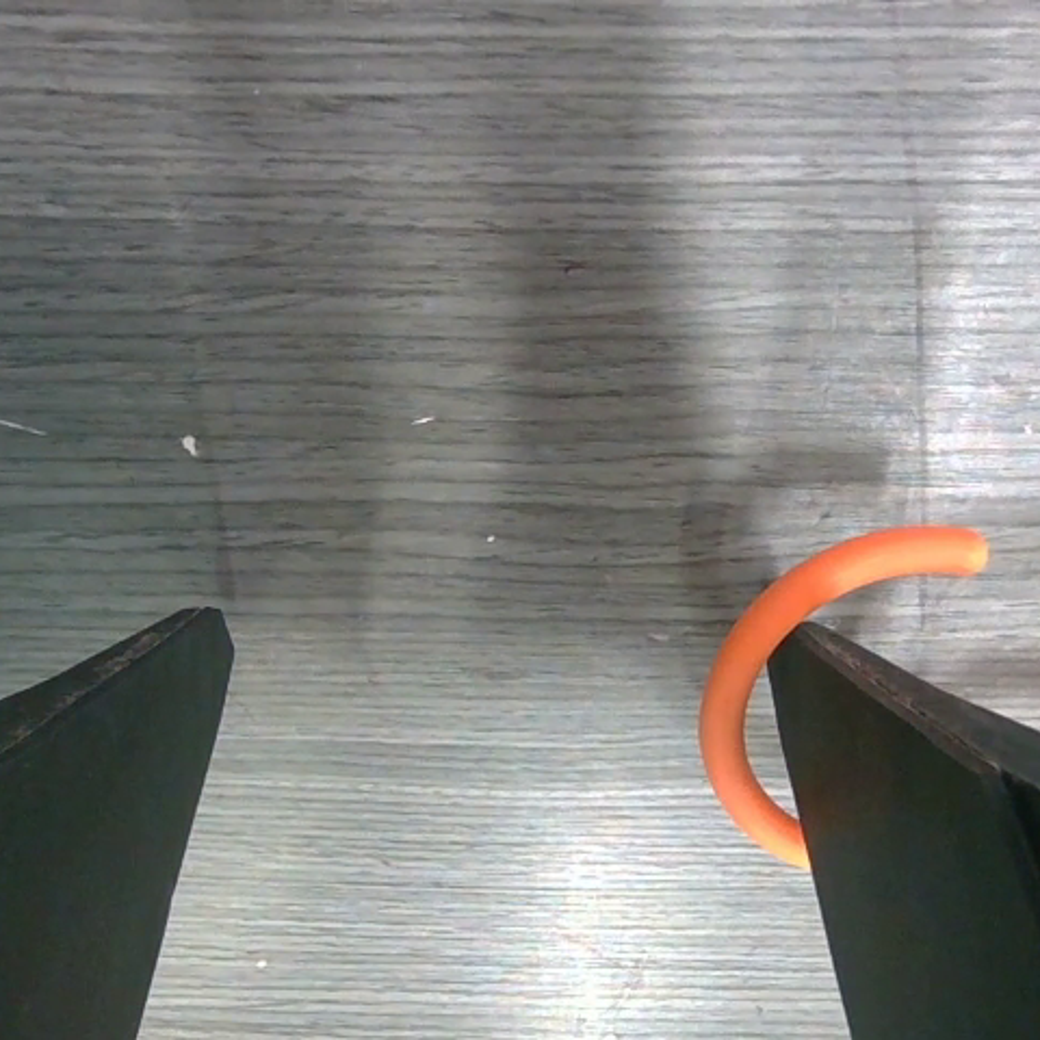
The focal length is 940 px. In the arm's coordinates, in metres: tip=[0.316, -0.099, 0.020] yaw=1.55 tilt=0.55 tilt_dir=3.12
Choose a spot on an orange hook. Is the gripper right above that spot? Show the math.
Orange hook: pixel (776, 614)
Going straight down, the gripper lands at: (493, 619)
Error right in the image ≈ 0.043 m
Error up in the image ≈ 0.007 m
Image right, in the arm's axes = (cos(yaw), sin(yaw)) = (cos(1.55), sin(1.55)) = (0.021, 1.000)
Image up, in the arm's axes = (-sin(yaw), cos(yaw)) = (-1.000, 0.021)
Move = error right × image right + error up × image up = 0.043 × (0.021, 1.000) + 0.007 × (-1.000, 0.021) = (-0.006, 0.043) m
Goal = tip + move = (0.316, -0.099) + (-0.006, 0.043) = (0.310, -0.056) m
Distance to move = √((-0.006)² + 0.043²) = 0.043 m
Lined up (within 0.02 m)? 0.043 ≥ 0.02, so no
